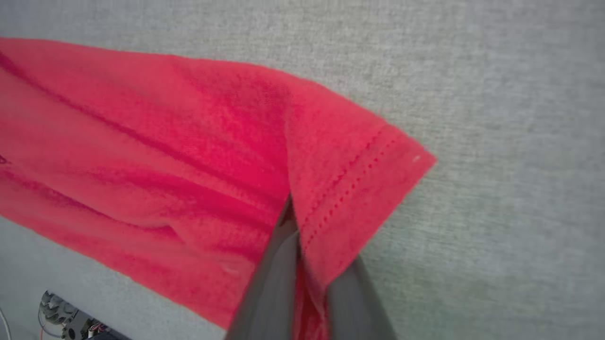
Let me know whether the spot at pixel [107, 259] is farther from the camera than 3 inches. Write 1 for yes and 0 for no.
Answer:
1
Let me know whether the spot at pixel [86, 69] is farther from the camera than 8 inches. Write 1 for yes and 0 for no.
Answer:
0
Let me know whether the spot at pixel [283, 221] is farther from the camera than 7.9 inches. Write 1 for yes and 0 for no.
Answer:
0
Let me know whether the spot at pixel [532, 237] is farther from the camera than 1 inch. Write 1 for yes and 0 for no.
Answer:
1
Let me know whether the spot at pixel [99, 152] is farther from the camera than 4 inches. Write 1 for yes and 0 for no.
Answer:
1
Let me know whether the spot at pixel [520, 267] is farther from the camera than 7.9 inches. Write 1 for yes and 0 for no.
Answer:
0
